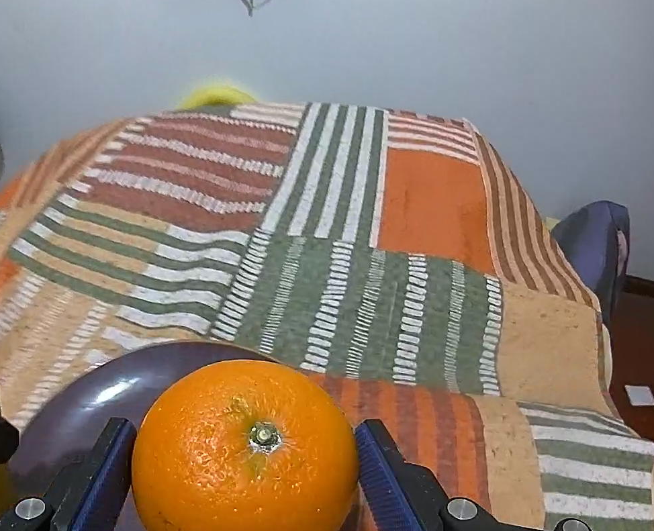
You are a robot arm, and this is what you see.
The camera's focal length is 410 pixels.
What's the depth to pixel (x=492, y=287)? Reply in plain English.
33.2 cm or so.
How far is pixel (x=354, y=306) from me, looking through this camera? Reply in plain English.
30.7 cm, roughly.
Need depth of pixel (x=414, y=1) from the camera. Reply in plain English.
It's roughly 95.3 cm from the lens.
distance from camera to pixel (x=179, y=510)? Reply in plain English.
It's 7.8 cm away.
